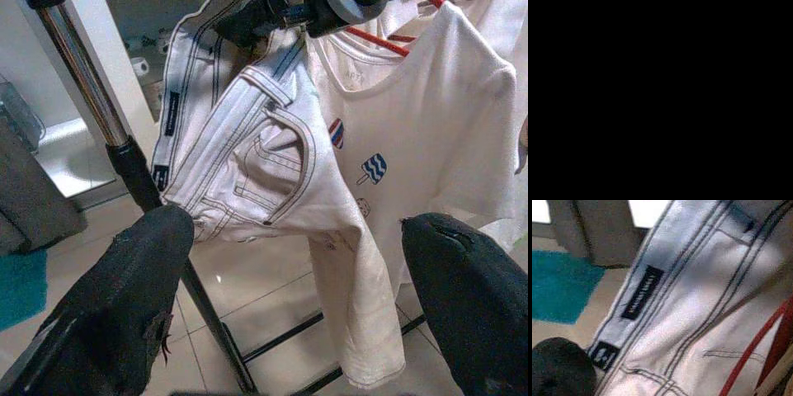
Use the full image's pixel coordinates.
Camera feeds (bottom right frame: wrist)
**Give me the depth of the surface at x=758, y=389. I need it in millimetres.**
84 mm

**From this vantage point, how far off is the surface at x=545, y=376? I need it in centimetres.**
8 cm

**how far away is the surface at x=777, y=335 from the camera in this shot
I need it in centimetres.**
9 cm

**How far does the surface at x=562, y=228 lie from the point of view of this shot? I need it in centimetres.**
105 cm

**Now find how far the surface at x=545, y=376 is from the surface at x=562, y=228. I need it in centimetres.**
103 cm

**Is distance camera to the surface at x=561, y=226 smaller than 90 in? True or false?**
true

